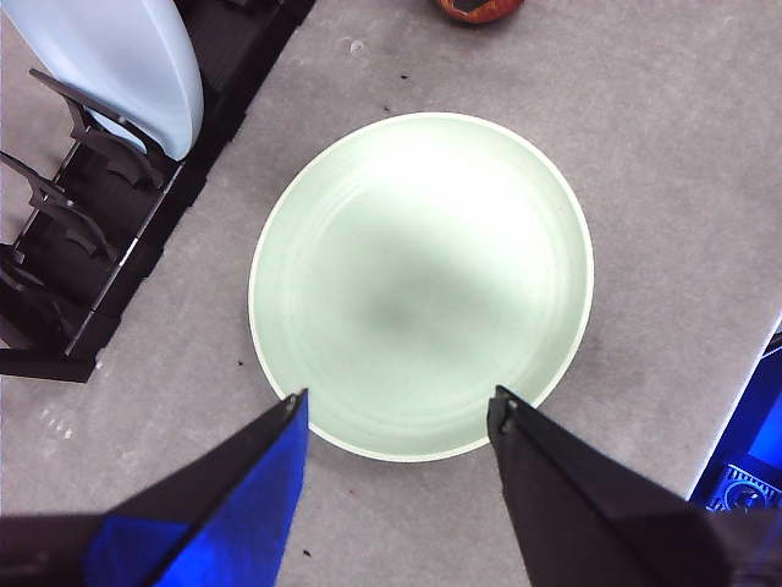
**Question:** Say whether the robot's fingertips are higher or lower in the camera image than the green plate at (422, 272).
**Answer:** lower

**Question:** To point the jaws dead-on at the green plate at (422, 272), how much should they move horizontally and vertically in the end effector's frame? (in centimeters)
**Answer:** 1.4 right, 3.4 down

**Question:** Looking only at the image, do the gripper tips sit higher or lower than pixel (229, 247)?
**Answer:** lower

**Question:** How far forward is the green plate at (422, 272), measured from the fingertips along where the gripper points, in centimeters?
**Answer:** 20.6

